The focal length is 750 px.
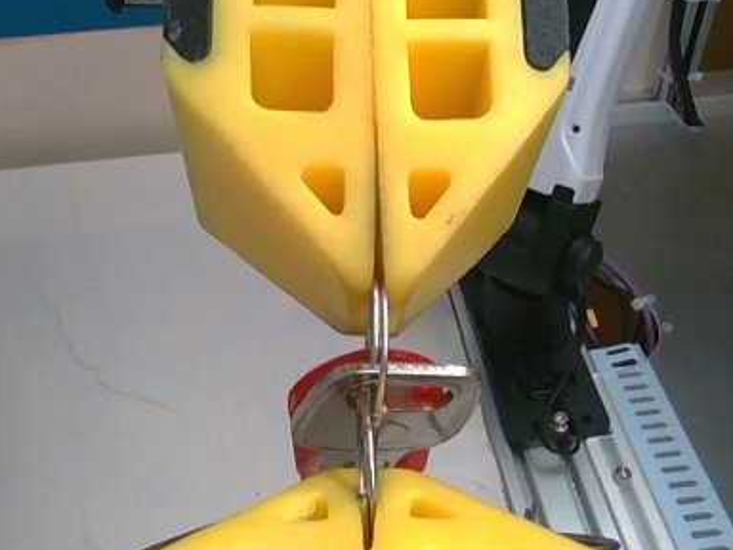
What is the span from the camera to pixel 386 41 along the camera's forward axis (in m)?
0.09

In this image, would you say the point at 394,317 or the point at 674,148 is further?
the point at 674,148

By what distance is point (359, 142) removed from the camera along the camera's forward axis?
0.285 ft

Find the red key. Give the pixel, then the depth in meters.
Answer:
(409, 394), 0.106 meters

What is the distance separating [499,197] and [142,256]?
594 mm

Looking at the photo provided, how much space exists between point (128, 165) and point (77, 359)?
0.25 meters

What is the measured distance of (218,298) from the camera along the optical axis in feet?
2.00

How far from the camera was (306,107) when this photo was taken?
9.5 centimetres

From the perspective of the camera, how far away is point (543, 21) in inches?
3.59

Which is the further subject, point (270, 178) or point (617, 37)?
point (617, 37)

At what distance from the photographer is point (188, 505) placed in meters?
0.48

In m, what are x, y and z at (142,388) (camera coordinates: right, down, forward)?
(-0.163, 0.082, 0.549)

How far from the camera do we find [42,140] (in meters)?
0.76

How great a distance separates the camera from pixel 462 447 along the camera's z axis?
0.51 m

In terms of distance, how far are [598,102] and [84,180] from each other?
19.97 inches

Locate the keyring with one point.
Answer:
(376, 329)

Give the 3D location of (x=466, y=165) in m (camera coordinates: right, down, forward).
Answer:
(0.012, -0.013, 0.087)

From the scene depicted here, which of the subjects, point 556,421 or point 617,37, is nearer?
point 617,37
